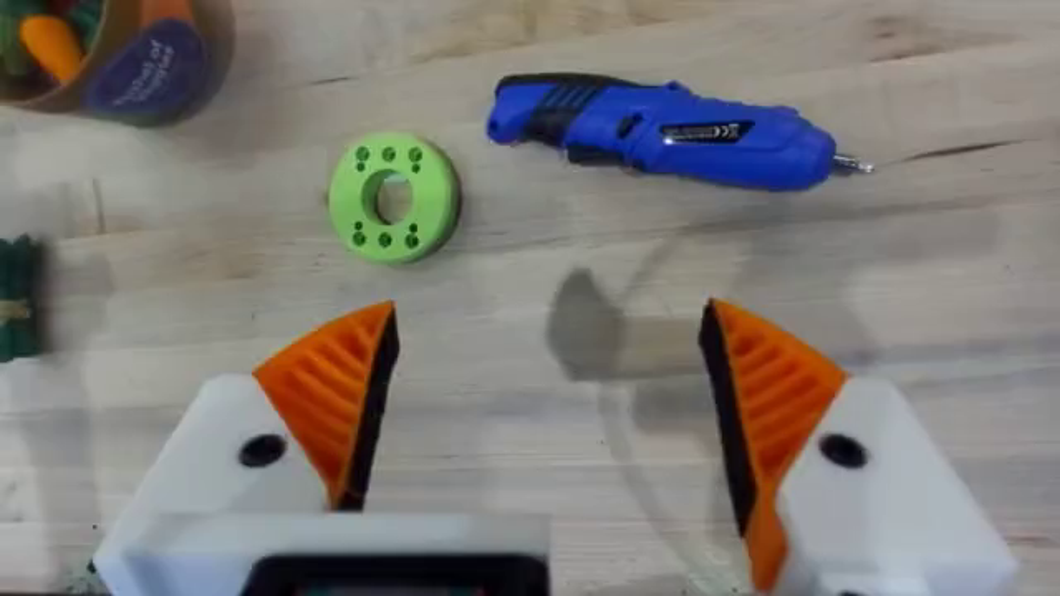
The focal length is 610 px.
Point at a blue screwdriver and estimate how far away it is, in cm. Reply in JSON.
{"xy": [653, 129], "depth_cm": 34.5}
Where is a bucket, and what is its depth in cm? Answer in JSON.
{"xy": [138, 83], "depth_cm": 40.0}
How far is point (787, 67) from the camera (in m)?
0.368
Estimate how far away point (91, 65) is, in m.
0.364
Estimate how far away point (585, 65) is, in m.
0.394
